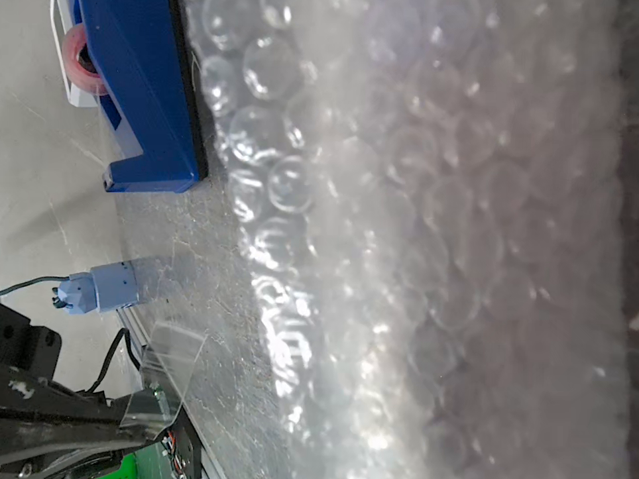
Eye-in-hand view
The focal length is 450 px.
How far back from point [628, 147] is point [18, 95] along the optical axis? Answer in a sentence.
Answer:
Point [18, 95] is 510 millimeters farther back.
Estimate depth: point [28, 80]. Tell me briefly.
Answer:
Around 624 millimeters.
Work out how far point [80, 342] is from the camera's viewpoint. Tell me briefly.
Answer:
773 millimeters from the camera.
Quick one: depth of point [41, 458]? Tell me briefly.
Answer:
Roughly 187 millimeters.
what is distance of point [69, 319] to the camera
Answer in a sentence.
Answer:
Point [69, 319] sits about 752 millimeters away.
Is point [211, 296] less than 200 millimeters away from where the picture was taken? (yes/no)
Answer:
No.
